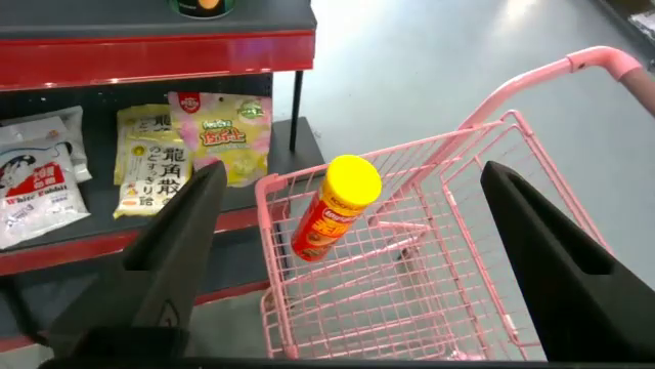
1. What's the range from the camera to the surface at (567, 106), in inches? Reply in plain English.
In this image, the depth of the surface at (567, 106) is roughly 70.7 in.
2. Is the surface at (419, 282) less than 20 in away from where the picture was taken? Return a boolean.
false
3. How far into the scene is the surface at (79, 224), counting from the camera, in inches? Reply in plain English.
In camera coordinates, the surface at (79, 224) has a depth of 24.2 in.
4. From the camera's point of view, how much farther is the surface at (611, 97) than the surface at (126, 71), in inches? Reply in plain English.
From the camera, the surface at (611, 97) is more distant than the surface at (126, 71) by 62.6 in.
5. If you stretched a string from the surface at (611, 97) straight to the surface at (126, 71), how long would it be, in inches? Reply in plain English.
The surface at (611, 97) and the surface at (126, 71) are 96.3 in apart.
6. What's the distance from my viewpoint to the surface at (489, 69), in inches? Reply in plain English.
Looking through the camera, the surface at (489, 69) is about 72.6 in away.
